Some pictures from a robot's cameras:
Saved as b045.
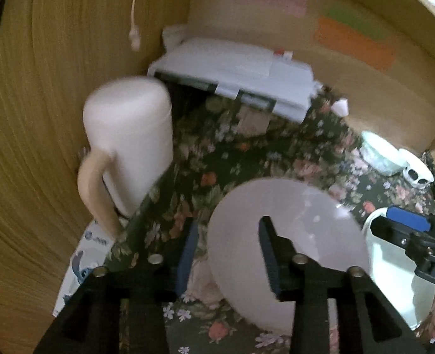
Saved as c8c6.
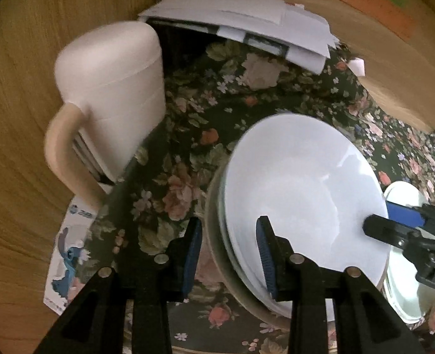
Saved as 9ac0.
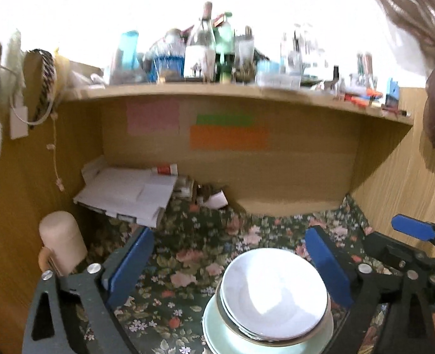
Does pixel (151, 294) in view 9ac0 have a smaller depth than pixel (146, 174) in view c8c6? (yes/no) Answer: no
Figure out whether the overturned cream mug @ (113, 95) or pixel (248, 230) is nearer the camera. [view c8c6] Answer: the overturned cream mug @ (113, 95)
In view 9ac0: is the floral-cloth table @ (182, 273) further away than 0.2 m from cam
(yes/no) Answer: yes
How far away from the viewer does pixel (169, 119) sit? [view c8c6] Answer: 0.163 m
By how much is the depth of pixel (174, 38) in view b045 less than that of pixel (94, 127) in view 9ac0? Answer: 0.168 m
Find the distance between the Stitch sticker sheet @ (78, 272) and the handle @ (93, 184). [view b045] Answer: 0.108 m
